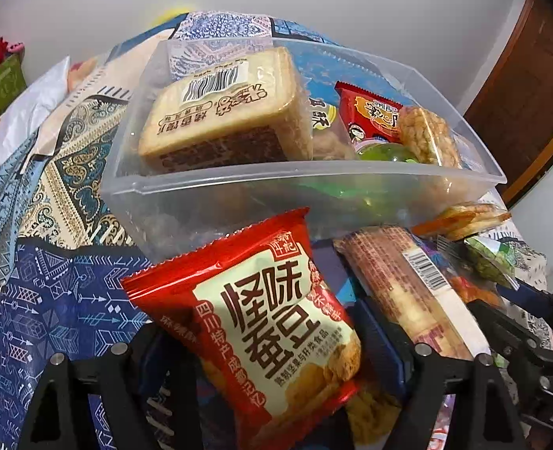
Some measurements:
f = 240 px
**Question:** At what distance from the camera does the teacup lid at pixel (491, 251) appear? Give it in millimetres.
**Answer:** Teacup lid not visible.

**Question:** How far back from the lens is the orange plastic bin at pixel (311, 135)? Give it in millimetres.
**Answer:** Not visible.

**Question:** Give me the depth of the tan cake block at pixel (224, 109). Give it in millimetres.
**Answer:** 85

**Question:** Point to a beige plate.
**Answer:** Can't see any beige plate.

**Question:** The spot at pixel (142, 263) vs the long brown biscuit sleeve at pixel (403, 288), which is nearer the lens?
**Answer:** long brown biscuit sleeve at pixel (403, 288)

**Question:** Distance from the spot at pixel (445, 337) to the red snack bag at pixel (268, 315)? Give it in millimetres.
**Answer:** 79

**Question:** Looking at this photo, what's the depth of the spot at pixel (246, 280)? Give it in millimetres.
**Answer:** 88

